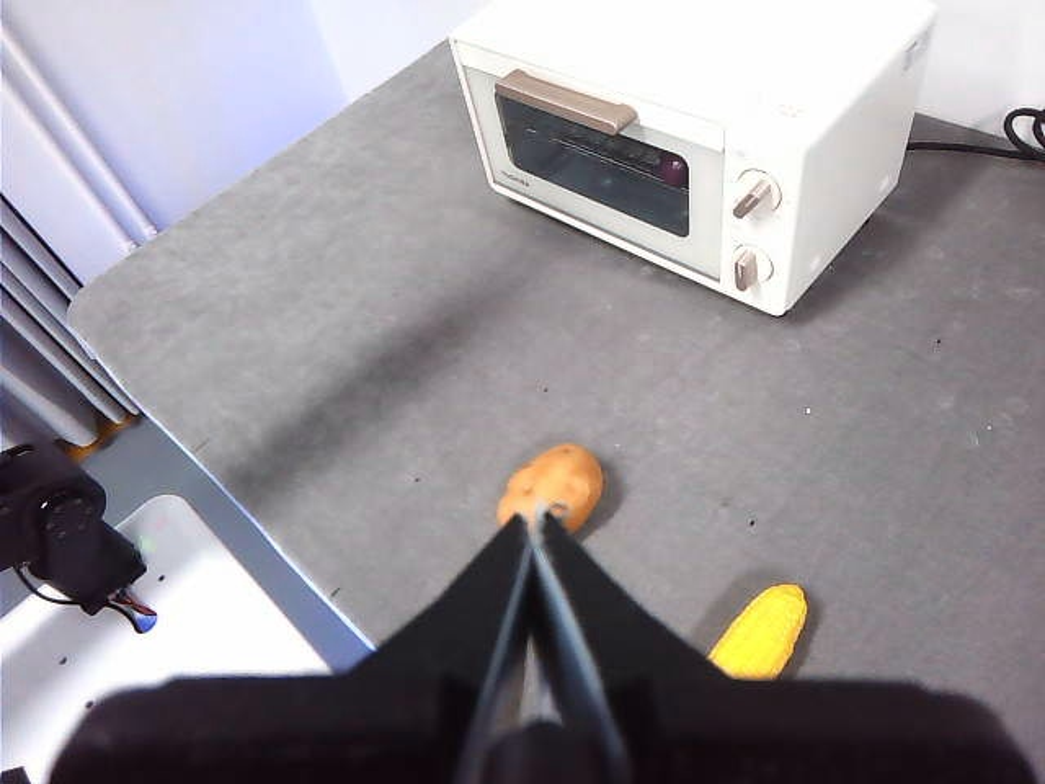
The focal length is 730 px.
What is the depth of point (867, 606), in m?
0.510
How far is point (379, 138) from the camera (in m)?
0.948
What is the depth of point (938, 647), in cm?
48.7
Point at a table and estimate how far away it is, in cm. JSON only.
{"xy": [410, 325], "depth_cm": 74.2}
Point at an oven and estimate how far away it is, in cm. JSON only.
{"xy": [815, 98], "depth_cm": 52.6}
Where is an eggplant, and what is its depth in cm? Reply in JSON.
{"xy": [671, 169], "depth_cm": 60.2}
